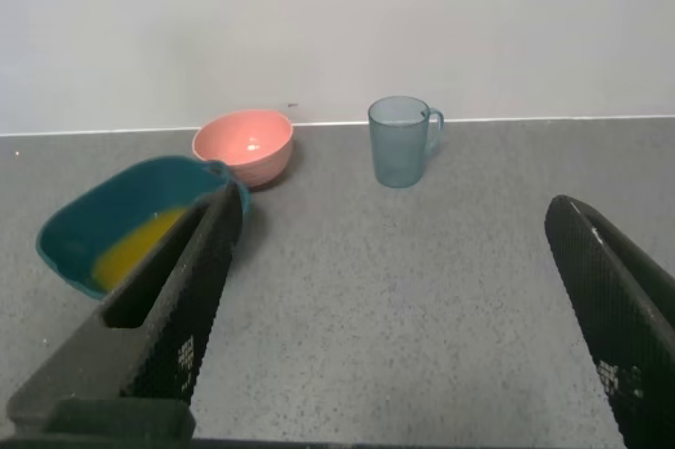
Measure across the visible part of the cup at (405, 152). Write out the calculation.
True span: about 13.1 cm
Edge pixels: (405, 96), (405, 187)
Span in the image = 187 - 96 = 91 px
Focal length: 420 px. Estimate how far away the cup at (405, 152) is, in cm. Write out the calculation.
Depth = focal length * true span / span in the image = 420 * 13.1 / 91 = 60.5 cm
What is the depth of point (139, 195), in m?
0.578
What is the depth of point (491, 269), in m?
0.507
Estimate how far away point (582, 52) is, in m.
0.668
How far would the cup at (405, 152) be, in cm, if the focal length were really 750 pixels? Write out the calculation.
Depth = focal length * true span / span in the image = 750 * 13.1 / 91 = 108.0 cm
